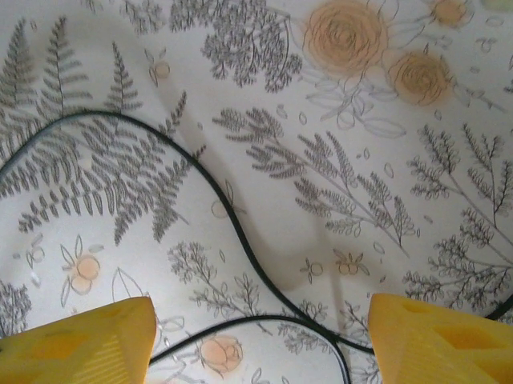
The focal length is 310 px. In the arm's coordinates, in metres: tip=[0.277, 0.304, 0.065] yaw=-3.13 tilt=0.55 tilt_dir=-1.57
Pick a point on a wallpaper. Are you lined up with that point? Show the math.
Wallpaper: pixel (348, 122)
Going straight down, the gripper lands at: (260, 282)
Error right in the picture: about 0.043 m
Error up in the picture: about 0.075 m
Picture right, in the arm's axes = (cos(yaw), sin(yaw)) = (cos(-3.13), sin(-3.13)) = (-1.000, -0.012)
Picture up, in the arm's axes = (-sin(yaw), cos(yaw)) = (0.012, -1.000)
Move = error right * picture right + error up * picture up = 0.043 * (-1.000, -0.012) + 0.075 * (0.012, -1.000) = (-0.042, -0.076) m
New position = tip + move = (0.277, 0.304) + (-0.042, -0.076) = (0.235, 0.228) m
Distance to move = sqrt((-0.042)^2 + (-0.076)^2) = 0.087 m
Lined up (within 0.02 m)? 0.087 >= 0.02, so no
